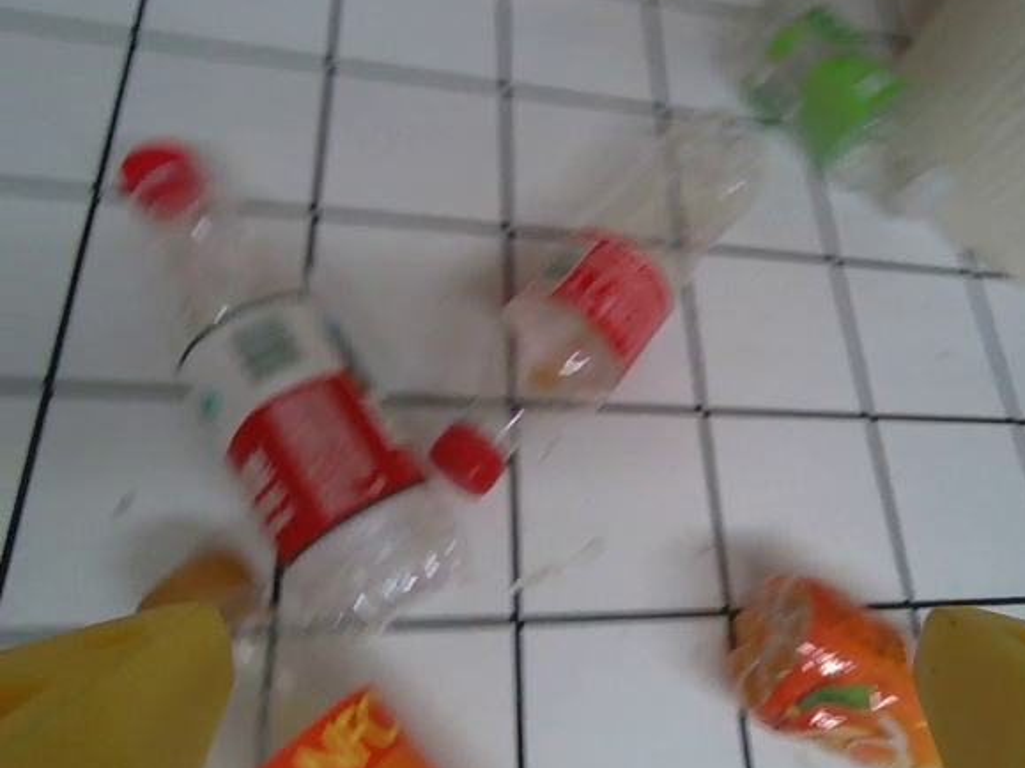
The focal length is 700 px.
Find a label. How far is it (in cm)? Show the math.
Position in the image: (277, 393)
Opposite edges: (230, 316), (352, 516)
Size in the image = sqrt((352 - 230)^2 + (516 - 316)^2) = 234 px
True size: about 8.8 cm
Distance = focal length * true size / size in the image = 700 * 8.8 / 234 = 26.3 cm
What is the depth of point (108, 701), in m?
0.071
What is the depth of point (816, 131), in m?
0.422
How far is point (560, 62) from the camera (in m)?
0.432
